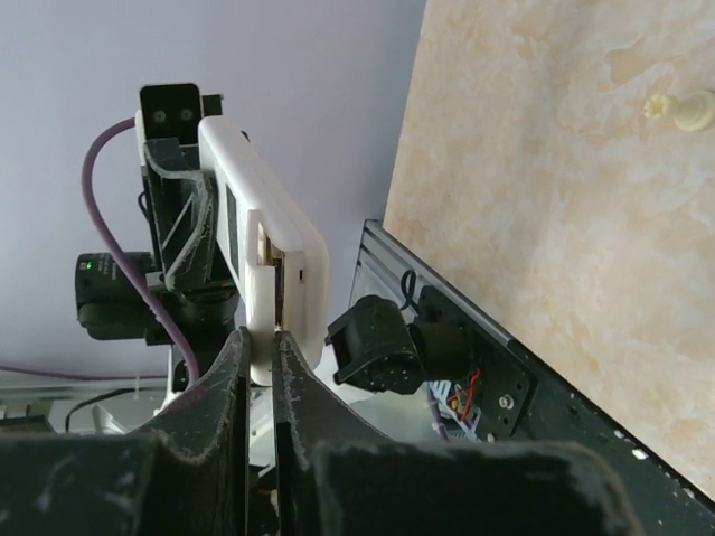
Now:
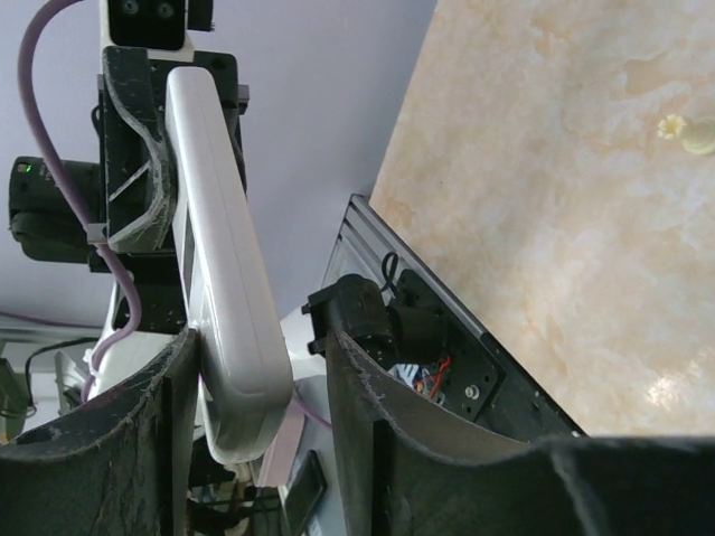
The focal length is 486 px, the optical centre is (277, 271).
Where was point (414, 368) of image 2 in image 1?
[447, 385]
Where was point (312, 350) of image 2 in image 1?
[338, 381]
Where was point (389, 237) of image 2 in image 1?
[406, 256]
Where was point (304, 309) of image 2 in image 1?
[327, 340]
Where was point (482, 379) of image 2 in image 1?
[515, 388]
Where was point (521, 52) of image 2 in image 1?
[507, 59]
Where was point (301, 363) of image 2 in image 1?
hidden
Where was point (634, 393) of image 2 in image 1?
[672, 382]
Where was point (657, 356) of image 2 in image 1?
[688, 340]
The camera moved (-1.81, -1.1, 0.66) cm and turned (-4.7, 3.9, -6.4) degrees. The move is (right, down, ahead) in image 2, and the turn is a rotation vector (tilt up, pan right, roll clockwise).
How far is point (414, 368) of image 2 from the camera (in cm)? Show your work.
Match in image 1: (447, 385)
Lens distortion: small
Without the rotation = (447, 385) rotated by (4.7, -3.9, 6.4) degrees = (397, 358)
Disparity in x = 397 − 414 = -17 px
Pixels from centre = 397 − 277 = 120 px
Depth = (focal length × move right − pixels from centre × move ahead) ÷ disparity = (486 × (-1.81) − 120 × 0.66) ÷ (-17) = (-879.66 − 79.2) ÷ (-17) = -958.86 ÷ (-17) = 56.4 cm
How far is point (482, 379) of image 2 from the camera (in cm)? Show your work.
Match in image 1: (515, 388)
Lens distortion: small
Without the rotation = (515, 388) rotated by (4.7, -3.9, 6.4) degrees = (460, 367)
Disparity in x = 460 − 482 = -22 px
Pixels from centre = 460 − 277 = 183 px
Depth = (focal length × move right − pixels from centre × move ahead) ÷ disparity = (486 × (-1.81) − 183 × 0.66) ÷ (-22) = (-879.66 − 120.78) ÷ (-22) = -1000.44 ÷ (-22) = 45.5 cm
